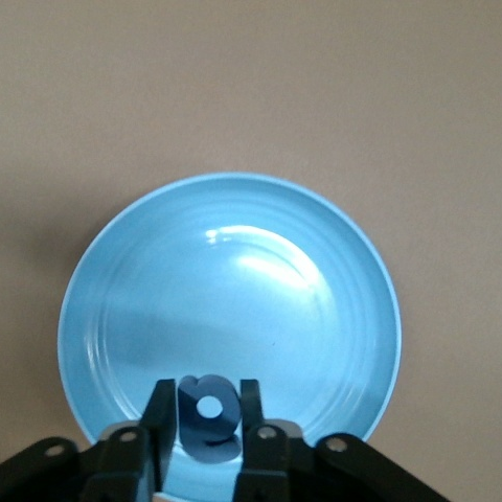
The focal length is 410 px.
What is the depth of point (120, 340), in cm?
24.4
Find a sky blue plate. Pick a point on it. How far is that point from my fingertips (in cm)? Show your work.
Where the fingertips would meet: pixel (207, 399), depth ≈ 16.4 cm
Sky blue plate: pixel (235, 276), depth ≈ 24.8 cm
Ahead = object depth - fingertip depth = 24.8 - 16.4 = 8.4 cm
Right of the fingertips ≈ 1.2 cm
Down from the fingertips ≈ -4.5 cm
Total distance = √(ahead² + right² + down²) = √(8.4² + 1.2² + (-4.5)²) = 9.6 cm
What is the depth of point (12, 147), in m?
0.24
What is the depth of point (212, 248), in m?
0.25
